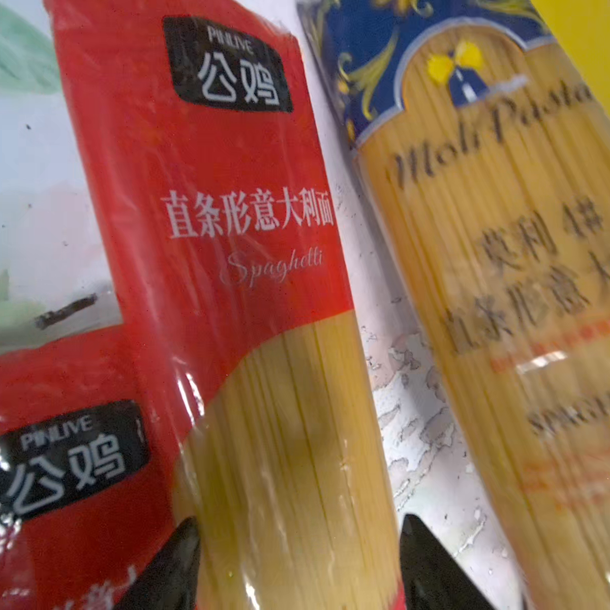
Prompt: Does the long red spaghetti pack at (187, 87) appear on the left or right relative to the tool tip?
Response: Left.

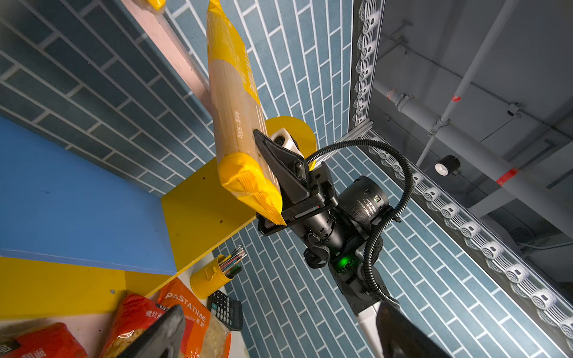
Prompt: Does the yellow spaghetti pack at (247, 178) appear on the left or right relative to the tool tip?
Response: Left.

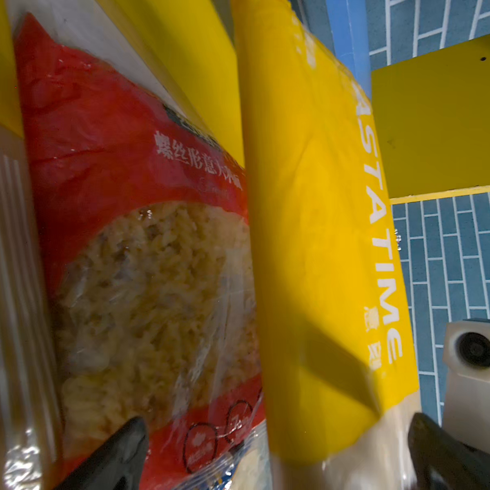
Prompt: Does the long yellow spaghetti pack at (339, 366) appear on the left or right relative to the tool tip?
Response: Right.

